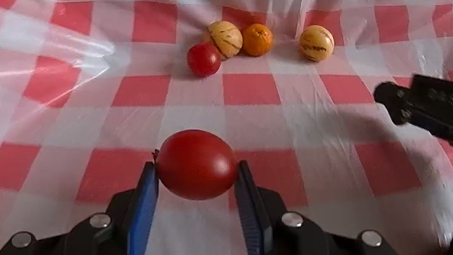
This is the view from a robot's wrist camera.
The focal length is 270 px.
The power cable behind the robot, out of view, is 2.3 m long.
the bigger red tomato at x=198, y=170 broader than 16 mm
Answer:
Yes
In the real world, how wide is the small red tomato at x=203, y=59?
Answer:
36 mm
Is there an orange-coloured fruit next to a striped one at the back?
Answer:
Yes, an orange-coloured fruit sits beside a striped one at the back.
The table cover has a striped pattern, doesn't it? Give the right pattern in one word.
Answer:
Checked
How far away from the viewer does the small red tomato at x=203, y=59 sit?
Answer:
284 mm
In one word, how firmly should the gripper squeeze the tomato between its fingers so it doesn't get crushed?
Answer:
Gently
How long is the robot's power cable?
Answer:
It is 2.3 m long.
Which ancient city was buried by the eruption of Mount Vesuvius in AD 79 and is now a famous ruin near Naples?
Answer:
Pompeii was buried by the eruption of Mount Vesuvius in AD 79.
